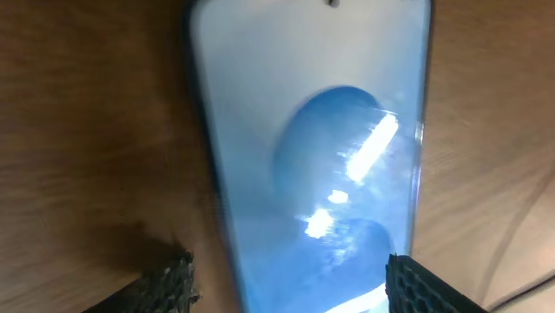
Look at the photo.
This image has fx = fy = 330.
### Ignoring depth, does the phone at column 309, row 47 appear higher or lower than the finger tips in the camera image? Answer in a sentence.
In the camera image, the phone at column 309, row 47 appears higher than the finger tips.

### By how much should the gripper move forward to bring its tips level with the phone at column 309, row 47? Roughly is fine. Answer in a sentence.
Ignoring sideways offset, the phone at column 309, row 47 is ahead of the fingertips along the tool axis by 1 inch.

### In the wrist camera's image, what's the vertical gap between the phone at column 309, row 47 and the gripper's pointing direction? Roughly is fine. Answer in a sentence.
Looking through the wrist camera, the vertical separation between the gripper's forward line and the phone at column 309, row 47 is 2 inches up.

